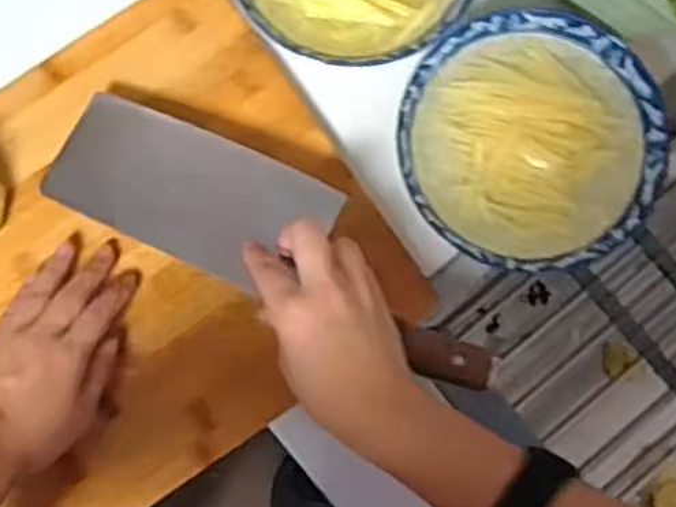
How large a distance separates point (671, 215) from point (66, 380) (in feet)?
1.982

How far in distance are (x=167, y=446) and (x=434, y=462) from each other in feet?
0.721

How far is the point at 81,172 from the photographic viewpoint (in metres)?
0.565

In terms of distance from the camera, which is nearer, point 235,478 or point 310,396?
point 310,396

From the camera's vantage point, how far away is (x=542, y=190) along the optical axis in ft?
1.978

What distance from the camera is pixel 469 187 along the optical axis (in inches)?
23.75

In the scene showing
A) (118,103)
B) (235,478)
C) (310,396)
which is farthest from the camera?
(235,478)

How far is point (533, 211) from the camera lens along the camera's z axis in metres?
0.608

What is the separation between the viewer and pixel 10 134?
1.958 ft

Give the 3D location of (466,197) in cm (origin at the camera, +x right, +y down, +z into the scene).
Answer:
(8.9, -3.9, 60.2)

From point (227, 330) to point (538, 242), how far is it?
0.222 meters

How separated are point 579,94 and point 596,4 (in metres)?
0.080

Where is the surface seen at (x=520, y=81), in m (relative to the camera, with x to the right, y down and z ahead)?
(0.128, -0.121, 0.606)

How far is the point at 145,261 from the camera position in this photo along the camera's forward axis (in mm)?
593

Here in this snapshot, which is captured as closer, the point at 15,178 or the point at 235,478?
the point at 15,178

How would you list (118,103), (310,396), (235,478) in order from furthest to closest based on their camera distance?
(235,478), (118,103), (310,396)

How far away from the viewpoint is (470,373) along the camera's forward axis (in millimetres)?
515

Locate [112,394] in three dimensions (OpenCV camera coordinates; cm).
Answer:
(-15.6, 9.7, 57.9)

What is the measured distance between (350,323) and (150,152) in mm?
196

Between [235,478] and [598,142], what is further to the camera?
[235,478]

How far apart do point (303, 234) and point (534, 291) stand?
0.404 metres

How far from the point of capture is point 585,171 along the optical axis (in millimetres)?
602

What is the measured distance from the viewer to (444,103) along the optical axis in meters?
0.600
